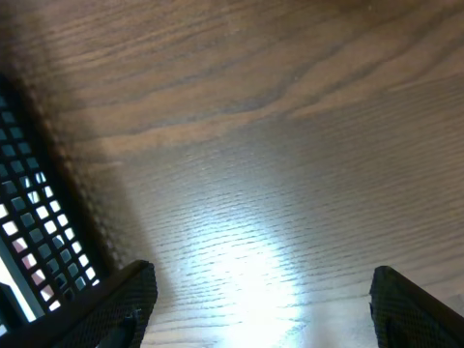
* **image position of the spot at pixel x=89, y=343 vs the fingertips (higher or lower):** lower
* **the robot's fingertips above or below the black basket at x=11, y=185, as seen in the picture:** below
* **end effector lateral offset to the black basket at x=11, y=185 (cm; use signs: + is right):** -17
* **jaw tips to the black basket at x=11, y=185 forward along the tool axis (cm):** 12
